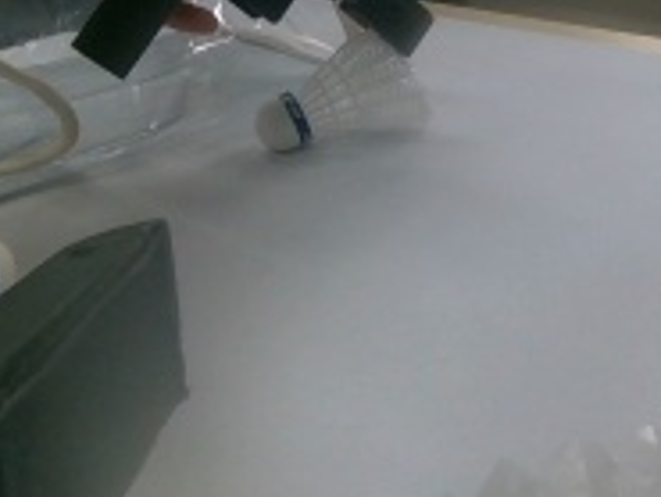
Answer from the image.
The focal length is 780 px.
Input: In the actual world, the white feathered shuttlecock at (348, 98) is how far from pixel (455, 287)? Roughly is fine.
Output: 15 centimetres
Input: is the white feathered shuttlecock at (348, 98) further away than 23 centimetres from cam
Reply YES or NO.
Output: YES.
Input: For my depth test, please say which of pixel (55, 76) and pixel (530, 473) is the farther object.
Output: Pixel (55, 76) lies farther out.
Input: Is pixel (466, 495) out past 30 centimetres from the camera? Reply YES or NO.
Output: NO.
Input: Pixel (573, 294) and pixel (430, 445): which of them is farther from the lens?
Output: It's pixel (573, 294).
